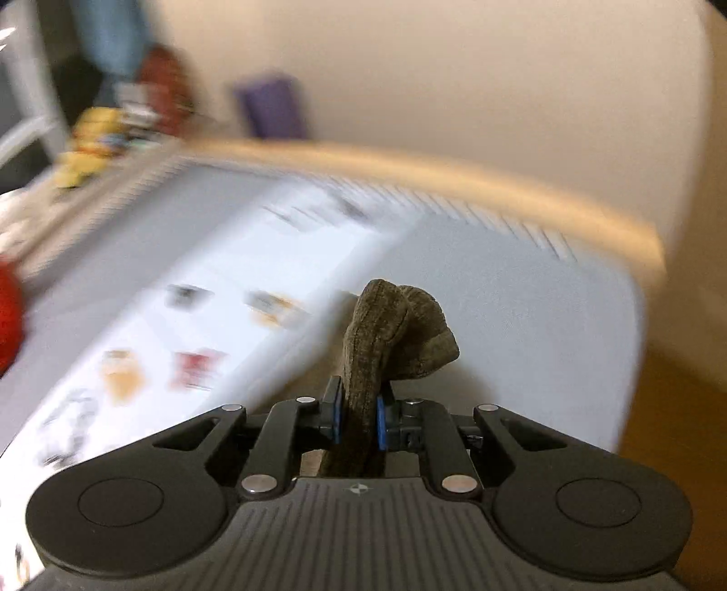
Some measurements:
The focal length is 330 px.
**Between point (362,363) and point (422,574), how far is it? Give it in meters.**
0.084 m

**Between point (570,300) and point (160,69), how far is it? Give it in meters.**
1.432 m

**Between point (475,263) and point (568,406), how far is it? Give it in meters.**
0.216 m

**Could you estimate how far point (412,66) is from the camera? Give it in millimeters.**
760 mm

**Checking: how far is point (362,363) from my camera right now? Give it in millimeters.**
118 mm

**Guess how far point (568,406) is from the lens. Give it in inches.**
10.5 in

